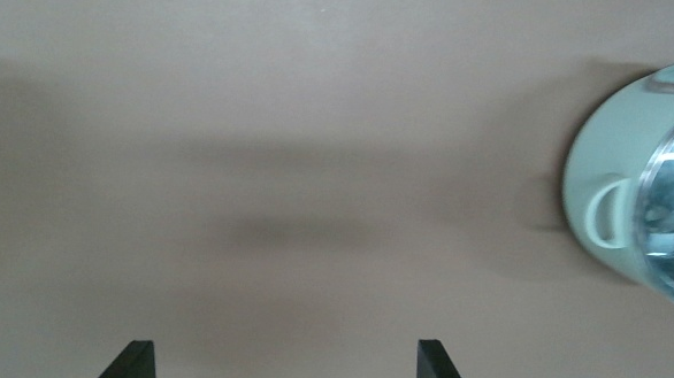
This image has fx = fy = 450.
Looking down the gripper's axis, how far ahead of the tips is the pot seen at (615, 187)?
25.8 centimeters
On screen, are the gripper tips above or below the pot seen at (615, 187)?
below
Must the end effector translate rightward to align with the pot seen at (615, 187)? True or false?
true
